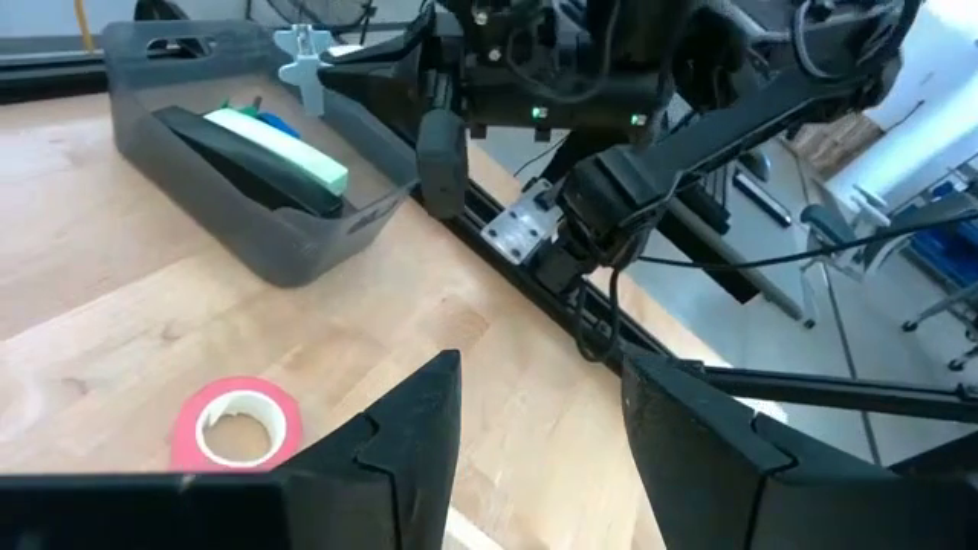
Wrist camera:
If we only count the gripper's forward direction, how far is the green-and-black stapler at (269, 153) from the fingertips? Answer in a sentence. The forward offset of the green-and-black stapler at (269, 153) from the gripper's fingertips along the gripper's pointing direction is 26.1 cm.
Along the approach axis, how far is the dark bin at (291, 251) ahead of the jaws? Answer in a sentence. The dark bin at (291, 251) lies ahead of the gripper tips, along the gripper axis, by 21.9 cm.
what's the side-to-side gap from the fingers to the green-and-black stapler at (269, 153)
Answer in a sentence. With respect to the gripper tips, the lateral displacement of the green-and-black stapler at (269, 153) is 16.9 cm left.
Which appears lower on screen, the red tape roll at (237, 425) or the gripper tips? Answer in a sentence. The red tape roll at (237, 425) is lower in the picture.
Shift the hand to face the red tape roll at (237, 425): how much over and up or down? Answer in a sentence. To center the red tape roll at (237, 425) on the tool axis, the gripper moves 15.2 cm left and 11.3 cm down.
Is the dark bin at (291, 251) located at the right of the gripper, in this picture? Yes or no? no
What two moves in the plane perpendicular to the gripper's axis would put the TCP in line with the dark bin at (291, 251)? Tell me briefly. Shift 14.5 cm left and 3.9 cm down.
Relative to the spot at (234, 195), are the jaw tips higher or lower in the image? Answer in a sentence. In the image, the jaw tips appear lower than the spot at (234, 195).
